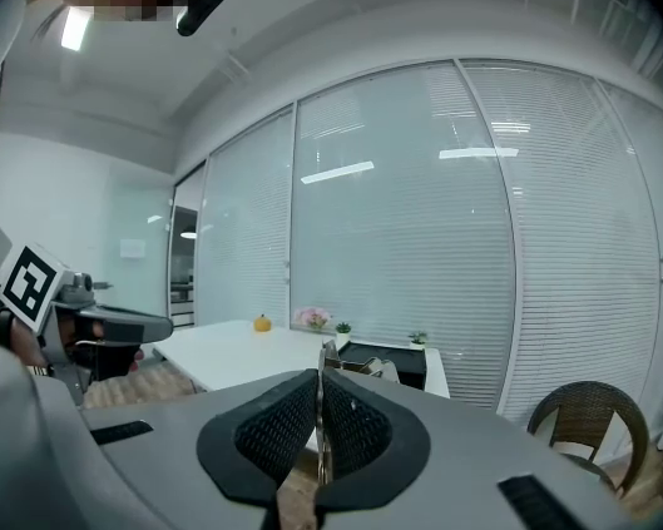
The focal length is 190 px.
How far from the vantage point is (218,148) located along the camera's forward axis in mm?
1595

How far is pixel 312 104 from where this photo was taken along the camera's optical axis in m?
1.108

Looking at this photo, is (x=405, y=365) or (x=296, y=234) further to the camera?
(x=296, y=234)

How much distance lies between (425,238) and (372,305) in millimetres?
365

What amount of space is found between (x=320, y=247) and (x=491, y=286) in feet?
2.590

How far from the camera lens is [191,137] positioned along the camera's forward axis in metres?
2.028

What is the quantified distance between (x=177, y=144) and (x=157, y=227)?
1.440 meters

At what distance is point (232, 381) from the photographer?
425 millimetres

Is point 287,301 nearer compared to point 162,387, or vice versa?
point 287,301

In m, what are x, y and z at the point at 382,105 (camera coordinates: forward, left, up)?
(0.884, -0.299, 0.891)

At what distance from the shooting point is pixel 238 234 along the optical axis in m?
1.291

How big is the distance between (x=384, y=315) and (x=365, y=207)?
505 millimetres

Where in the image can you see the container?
(392, 357)

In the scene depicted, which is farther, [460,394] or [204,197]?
[204,197]

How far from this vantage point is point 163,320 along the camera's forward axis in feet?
0.538

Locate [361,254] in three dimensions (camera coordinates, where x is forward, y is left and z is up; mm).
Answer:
(876, -140, 47)

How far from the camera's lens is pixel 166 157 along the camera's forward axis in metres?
2.033

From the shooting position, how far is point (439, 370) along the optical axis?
50.4cm
